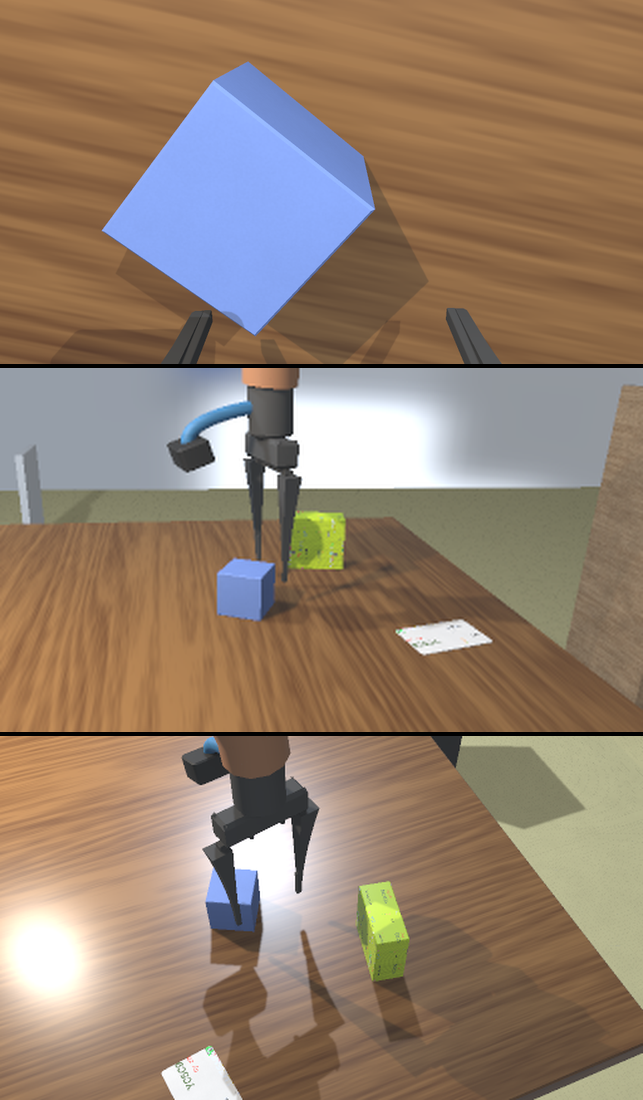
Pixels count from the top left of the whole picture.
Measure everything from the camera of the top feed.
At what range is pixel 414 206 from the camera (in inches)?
6.59

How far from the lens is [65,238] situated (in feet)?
0.571

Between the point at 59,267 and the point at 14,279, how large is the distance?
0.72 inches

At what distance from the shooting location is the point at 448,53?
15.0cm

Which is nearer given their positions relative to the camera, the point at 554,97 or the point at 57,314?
the point at 554,97

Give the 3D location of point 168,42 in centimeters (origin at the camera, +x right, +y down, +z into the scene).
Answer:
(-4.8, -4.4, 15.1)

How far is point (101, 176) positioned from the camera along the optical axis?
0.545 ft

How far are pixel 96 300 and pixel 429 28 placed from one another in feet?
0.506

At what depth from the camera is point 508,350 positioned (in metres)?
0.186

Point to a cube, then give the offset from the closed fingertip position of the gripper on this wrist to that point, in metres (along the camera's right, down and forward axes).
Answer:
(246, 199), offset (-0.020, -0.035, -0.029)

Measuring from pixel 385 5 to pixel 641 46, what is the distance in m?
0.080

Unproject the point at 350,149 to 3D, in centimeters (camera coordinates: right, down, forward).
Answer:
(0.9, -1.1, 15.5)

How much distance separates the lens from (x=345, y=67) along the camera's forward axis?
0.500 ft

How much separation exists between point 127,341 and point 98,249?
0.041m

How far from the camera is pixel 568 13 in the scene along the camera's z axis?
14.6 centimetres

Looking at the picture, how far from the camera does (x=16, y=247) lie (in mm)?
176

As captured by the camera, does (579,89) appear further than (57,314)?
No
